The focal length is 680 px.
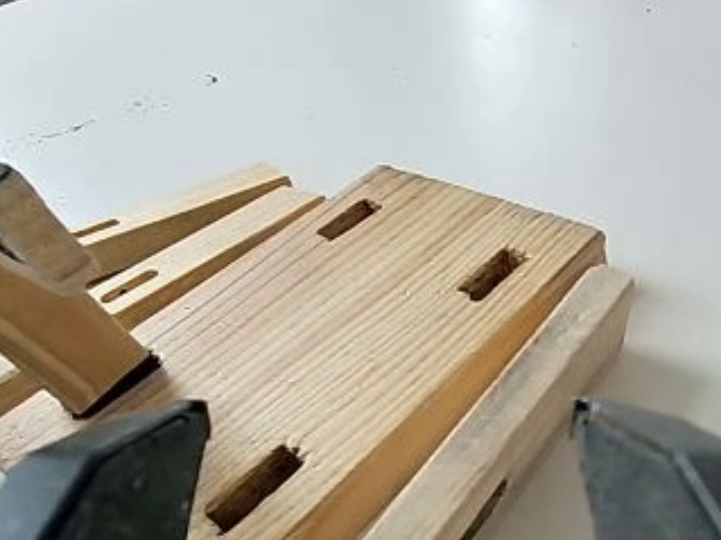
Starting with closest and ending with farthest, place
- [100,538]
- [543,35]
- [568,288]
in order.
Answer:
1. [100,538]
2. [568,288]
3. [543,35]

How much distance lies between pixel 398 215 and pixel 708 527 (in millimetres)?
232

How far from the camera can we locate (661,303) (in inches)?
10.51

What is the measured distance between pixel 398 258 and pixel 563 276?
0.062m

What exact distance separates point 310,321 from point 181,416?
0.480ft

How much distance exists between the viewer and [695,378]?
0.231 metres

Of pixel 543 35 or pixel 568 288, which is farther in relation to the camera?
pixel 543 35

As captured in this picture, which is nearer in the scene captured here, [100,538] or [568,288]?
[100,538]

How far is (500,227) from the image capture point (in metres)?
0.262

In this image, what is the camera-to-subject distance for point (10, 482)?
71mm

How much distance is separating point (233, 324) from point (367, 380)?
6.3cm

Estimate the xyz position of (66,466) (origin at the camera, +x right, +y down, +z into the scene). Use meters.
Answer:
(-0.031, 0.021, 0.072)

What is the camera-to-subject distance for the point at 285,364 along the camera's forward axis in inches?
8.85

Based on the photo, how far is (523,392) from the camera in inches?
7.69

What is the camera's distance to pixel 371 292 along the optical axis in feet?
0.816

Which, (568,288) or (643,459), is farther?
(568,288)

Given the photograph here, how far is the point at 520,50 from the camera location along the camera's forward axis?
1.662 feet

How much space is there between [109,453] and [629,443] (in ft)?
0.194

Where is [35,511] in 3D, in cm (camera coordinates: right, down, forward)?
(-3.1, 2.3, 6.6)

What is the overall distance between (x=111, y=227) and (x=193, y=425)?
270 mm

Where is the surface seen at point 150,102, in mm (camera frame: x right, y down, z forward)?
(-155, -121, 554)

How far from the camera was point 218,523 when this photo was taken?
179 millimetres

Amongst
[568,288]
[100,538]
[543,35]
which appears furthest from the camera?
[543,35]
